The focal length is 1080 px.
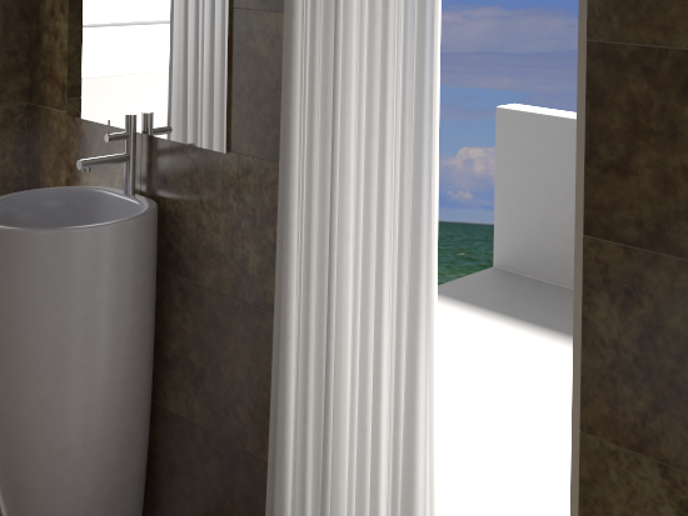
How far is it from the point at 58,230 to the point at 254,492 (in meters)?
0.79

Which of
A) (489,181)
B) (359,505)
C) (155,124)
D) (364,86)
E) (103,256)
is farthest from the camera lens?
(489,181)

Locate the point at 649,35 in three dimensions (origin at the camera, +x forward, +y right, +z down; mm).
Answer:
(1825, 529, -369)

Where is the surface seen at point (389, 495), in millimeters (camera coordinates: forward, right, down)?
(2474, 99, 469)

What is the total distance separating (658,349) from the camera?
196cm

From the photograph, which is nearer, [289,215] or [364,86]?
[364,86]

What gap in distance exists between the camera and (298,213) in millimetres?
2572

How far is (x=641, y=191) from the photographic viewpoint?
191cm

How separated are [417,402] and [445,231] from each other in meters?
15.0

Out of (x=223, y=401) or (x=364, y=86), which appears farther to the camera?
(x=223, y=401)

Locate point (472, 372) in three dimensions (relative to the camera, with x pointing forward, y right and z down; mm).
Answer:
(4348, 486, 415)

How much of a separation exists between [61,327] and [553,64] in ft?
46.8

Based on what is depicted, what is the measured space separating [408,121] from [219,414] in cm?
104

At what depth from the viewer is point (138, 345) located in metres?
2.93

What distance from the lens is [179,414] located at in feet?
10.1

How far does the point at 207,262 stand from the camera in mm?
2891

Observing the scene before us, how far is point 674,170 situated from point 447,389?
244 cm

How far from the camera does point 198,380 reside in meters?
3.00

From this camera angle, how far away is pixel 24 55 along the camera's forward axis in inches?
134

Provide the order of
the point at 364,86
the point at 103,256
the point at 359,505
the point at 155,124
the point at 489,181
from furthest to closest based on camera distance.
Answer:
the point at 489,181
the point at 155,124
the point at 103,256
the point at 359,505
the point at 364,86

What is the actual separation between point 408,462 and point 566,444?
5.02ft

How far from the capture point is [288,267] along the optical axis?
259 cm

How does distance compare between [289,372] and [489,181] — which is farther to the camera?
[489,181]
